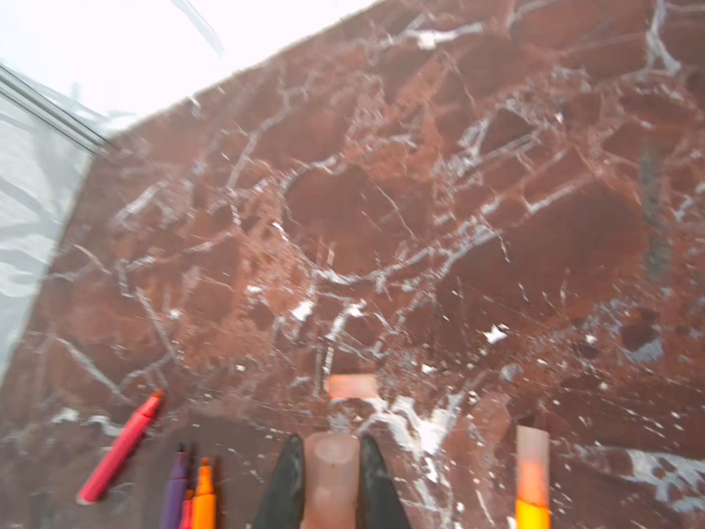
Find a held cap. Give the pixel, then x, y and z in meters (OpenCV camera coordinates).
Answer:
(329, 493), at (-0.006, 0.052, 0.089)

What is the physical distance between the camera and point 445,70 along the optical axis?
347 mm

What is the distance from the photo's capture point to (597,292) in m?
0.232

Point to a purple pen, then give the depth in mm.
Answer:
(174,503), 290 mm

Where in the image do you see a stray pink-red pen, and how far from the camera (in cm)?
(122, 446), 33.8 cm

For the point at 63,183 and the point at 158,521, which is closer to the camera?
the point at 158,521

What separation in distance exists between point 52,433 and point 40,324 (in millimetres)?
194

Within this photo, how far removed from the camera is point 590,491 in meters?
0.202

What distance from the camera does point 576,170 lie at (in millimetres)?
263

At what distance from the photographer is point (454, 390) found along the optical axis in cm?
24.5

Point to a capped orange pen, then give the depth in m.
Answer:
[532, 525], 0.195 m

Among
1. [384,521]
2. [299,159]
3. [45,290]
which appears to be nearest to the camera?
[384,521]

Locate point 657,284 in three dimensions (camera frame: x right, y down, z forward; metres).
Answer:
(0.176, 0.010, 0.221)

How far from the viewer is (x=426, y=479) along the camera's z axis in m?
0.234

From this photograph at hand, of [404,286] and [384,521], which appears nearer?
[384,521]

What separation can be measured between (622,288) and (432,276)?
11.3cm

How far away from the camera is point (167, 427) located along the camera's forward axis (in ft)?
1.102

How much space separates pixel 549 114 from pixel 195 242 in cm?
38.3

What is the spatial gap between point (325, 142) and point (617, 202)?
0.262 metres

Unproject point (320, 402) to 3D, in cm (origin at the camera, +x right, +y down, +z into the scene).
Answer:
(-2.6, 10.0, 28.0)

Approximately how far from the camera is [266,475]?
0.277 m
